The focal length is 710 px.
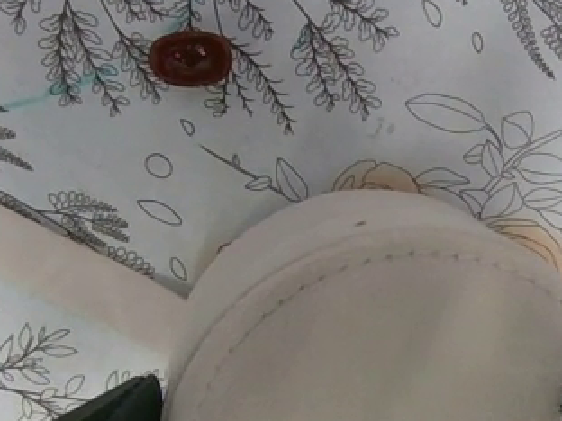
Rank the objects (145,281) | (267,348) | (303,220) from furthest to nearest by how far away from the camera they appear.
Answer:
(145,281) > (303,220) > (267,348)

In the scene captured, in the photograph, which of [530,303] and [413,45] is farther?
[413,45]

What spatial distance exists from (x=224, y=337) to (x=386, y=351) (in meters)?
0.031

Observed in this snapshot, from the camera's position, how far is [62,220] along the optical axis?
18.0 centimetres

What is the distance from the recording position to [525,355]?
5.38 inches

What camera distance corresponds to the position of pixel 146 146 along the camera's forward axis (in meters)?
0.177

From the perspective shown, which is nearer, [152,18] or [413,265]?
[413,265]

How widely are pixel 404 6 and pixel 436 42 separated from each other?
1.1 cm

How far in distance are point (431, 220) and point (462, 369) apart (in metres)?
0.031

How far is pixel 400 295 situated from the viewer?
0.133 meters

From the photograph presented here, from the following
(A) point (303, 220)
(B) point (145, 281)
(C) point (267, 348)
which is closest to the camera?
(C) point (267, 348)

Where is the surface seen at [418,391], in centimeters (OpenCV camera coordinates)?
(2.7, 3.6, 13.5)

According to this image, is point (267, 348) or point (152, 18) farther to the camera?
point (152, 18)

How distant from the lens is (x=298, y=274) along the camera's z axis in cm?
13.2

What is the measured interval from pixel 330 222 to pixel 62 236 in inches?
2.82

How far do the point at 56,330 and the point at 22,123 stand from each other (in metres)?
0.052

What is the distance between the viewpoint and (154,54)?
6.58 inches

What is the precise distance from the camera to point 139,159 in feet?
0.582

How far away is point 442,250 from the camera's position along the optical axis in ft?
0.435

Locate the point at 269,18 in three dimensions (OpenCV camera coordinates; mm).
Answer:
(-2, -44, 172)

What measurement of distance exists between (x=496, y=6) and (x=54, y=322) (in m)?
0.135

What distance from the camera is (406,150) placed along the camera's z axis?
17.8 centimetres

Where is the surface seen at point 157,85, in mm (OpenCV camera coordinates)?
(-28, -29, 174)
